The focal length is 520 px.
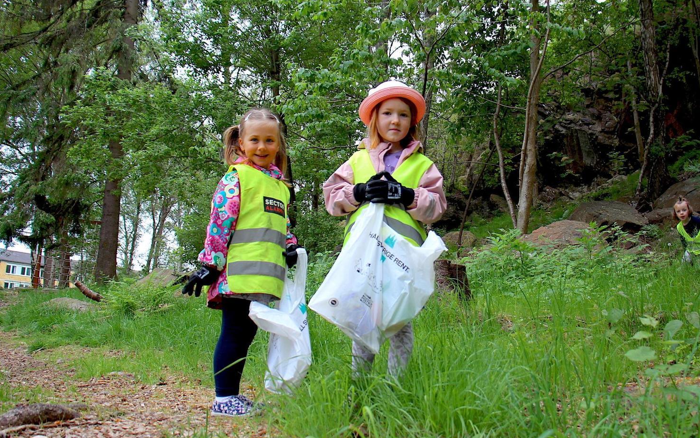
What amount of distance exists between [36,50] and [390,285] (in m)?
20.1

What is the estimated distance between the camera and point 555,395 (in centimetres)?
203

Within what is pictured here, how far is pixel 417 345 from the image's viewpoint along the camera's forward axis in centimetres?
266

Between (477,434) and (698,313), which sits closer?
(477,434)

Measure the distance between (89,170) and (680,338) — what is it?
1537 centimetres

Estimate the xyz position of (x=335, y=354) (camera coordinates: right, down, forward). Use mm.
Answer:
(-88, 843, 3201)

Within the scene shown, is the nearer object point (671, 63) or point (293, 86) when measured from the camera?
point (293, 86)

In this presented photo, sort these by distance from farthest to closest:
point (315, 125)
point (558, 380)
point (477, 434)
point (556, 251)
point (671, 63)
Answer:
point (671, 63) > point (315, 125) > point (556, 251) > point (558, 380) > point (477, 434)

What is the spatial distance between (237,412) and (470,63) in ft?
28.2

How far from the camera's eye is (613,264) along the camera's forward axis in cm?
556

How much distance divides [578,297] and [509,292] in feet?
3.57

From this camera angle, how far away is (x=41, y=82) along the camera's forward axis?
50.8ft

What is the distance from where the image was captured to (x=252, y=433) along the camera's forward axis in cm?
232

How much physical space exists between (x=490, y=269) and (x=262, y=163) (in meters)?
4.28

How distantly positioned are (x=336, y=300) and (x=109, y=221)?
14463 mm

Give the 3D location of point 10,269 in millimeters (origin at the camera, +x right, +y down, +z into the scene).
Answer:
(-48331, 7313, 76693)

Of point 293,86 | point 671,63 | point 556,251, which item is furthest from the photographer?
point 671,63

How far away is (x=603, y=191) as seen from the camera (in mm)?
15286

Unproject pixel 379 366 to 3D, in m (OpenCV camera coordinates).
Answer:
(0.16, 0.76, 2.66)

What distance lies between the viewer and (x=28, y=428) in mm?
2410

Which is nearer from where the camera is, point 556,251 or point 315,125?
point 556,251

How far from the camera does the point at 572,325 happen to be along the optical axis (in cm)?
327

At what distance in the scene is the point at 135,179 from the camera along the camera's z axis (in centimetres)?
1295
